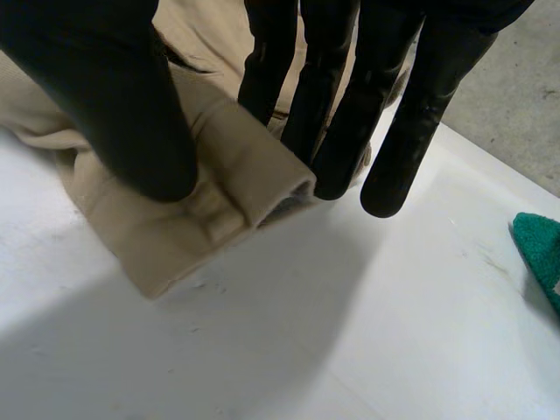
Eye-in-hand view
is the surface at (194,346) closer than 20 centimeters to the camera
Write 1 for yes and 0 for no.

1

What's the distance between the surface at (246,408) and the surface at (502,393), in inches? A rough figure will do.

Roughly 4 inches

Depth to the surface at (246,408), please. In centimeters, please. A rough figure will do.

Roughly 9 centimeters

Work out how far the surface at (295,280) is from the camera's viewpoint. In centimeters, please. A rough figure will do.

Roughly 13 centimeters

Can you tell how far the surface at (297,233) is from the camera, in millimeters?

Roughly 158 millimeters

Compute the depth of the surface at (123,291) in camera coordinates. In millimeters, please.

Roughly 100 millimeters

